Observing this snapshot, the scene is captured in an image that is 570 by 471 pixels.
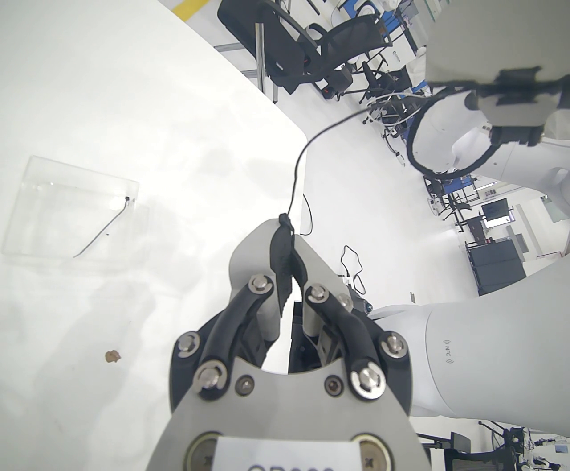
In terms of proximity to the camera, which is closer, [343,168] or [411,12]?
[343,168]

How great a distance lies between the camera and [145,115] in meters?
0.294

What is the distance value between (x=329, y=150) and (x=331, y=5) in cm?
347.2

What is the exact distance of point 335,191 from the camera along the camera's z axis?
2.115m

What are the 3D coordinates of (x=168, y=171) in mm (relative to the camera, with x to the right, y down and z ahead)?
(-172, -90, 295)

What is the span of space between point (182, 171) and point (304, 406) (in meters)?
0.335

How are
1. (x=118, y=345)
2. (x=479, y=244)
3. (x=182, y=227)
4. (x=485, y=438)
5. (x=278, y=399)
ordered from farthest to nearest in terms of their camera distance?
(x=479, y=244) → (x=485, y=438) → (x=182, y=227) → (x=118, y=345) → (x=278, y=399)

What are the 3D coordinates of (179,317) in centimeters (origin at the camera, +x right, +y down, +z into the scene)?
(-13.4, 9.9, 25.2)

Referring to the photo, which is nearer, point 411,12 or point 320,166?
point 320,166

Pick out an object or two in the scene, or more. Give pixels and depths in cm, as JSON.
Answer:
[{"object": "white desk", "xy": [133, 89], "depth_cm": 29.1}]

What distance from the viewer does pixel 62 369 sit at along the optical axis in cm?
17.1

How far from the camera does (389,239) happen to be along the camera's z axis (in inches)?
102.81

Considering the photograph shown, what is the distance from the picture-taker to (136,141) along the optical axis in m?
0.276

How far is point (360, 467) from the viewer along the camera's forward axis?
0.042m

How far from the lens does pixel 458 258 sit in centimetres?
444.5

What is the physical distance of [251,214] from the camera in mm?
379

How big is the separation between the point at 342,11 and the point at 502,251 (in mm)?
5635

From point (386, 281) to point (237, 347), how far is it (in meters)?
2.472
